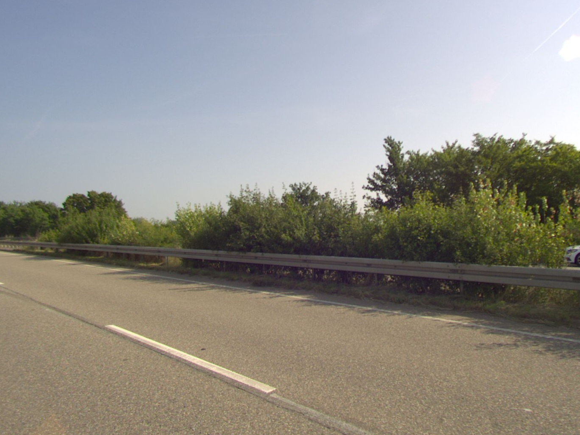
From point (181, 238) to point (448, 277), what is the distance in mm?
10403

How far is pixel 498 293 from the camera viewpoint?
24.8 feet

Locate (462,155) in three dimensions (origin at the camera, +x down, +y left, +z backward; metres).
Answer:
(-4.01, -11.39, -27.30)

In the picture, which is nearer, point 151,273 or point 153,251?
point 151,273

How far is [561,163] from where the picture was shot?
2332 cm

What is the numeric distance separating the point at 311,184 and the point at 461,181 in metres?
22.4

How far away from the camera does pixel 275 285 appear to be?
10.5 m

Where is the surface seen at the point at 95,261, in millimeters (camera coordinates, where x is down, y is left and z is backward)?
(1934, 8833, -20052)

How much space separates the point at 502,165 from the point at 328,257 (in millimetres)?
24134

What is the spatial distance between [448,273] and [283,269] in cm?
497

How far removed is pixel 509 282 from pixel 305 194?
128ft

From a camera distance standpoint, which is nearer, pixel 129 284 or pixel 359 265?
pixel 359 265

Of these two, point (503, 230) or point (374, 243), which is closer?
point (503, 230)

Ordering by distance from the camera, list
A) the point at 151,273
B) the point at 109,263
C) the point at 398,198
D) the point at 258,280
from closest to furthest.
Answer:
1. the point at 258,280
2. the point at 151,273
3. the point at 109,263
4. the point at 398,198

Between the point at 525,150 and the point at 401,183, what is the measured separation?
9696 mm

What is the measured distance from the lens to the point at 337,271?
10122mm

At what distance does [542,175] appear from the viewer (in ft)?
74.0

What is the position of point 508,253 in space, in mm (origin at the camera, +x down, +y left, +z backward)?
(607, -3805, -7149)

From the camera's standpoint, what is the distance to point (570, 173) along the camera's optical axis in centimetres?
2229

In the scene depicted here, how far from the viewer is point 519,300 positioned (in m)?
7.27

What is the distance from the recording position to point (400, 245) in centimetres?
863

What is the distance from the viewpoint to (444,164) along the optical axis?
26830mm

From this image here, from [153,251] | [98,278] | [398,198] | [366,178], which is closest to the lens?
[98,278]
